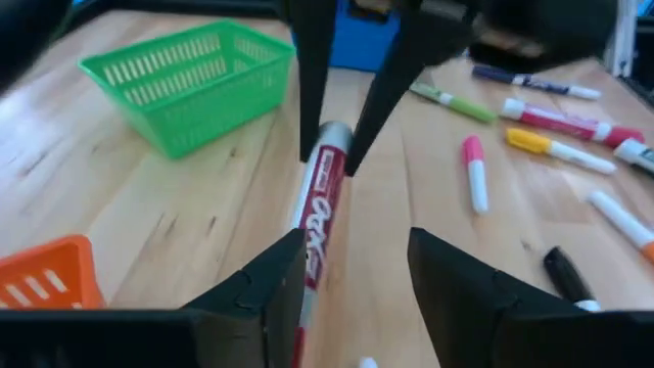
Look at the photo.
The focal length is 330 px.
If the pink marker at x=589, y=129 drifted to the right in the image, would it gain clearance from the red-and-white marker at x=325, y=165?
Yes.

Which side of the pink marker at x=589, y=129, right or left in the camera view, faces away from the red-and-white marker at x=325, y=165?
Right.

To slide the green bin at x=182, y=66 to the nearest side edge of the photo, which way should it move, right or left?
Left.

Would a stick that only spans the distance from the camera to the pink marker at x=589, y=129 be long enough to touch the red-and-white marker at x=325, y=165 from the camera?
Yes.

